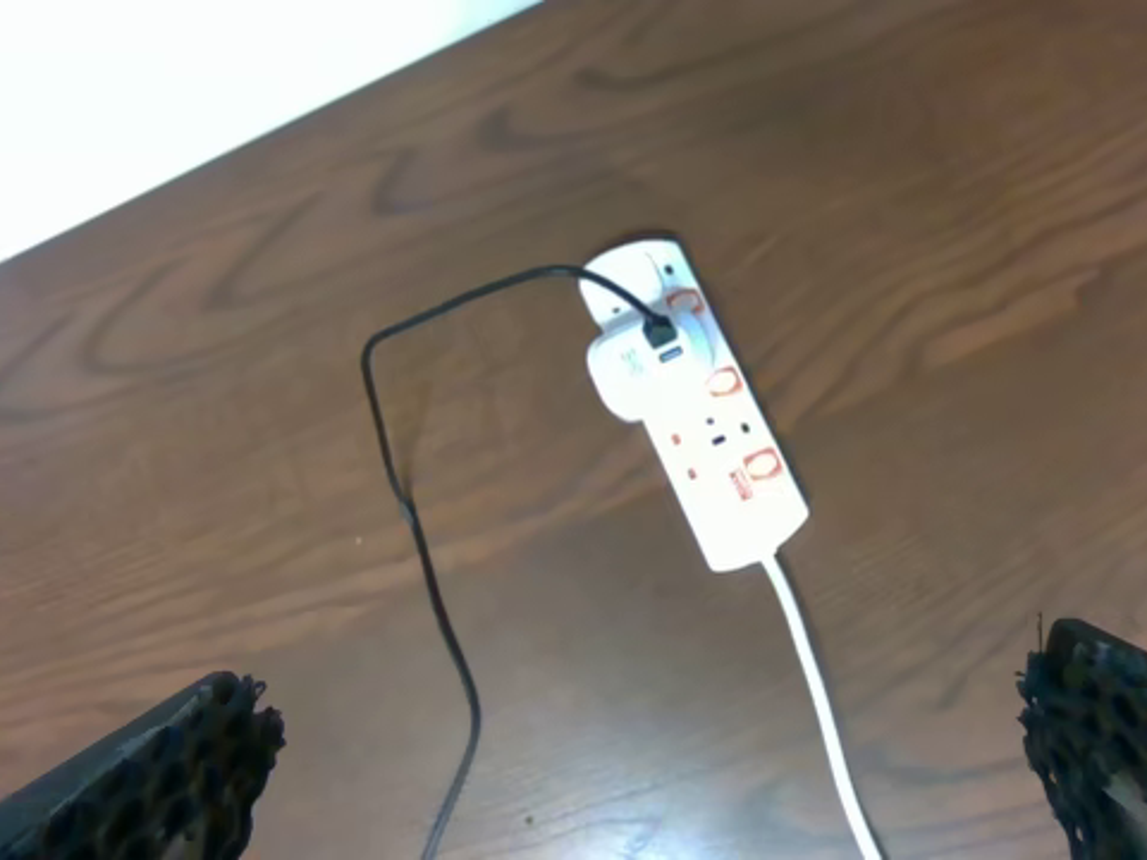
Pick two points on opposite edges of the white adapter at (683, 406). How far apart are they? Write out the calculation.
Physical size ~ 20.8 cm
Edge pixels: (607, 253), (760, 559)
Apparent size = sqrt((760 - 607)**2 + (559 - 253)**2) = 342 px
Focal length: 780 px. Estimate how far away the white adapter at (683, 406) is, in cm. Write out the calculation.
Distance = focal length * physical size / apparent size = 780 * 20.8 / 342 = 47.4 cm
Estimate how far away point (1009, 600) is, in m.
0.443
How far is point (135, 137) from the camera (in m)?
0.524
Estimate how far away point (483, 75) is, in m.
0.548
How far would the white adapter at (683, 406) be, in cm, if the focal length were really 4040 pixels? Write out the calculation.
Distance = focal length * physical size / apparent size = 4040 * 20.8 / 342 = 245.7 cm
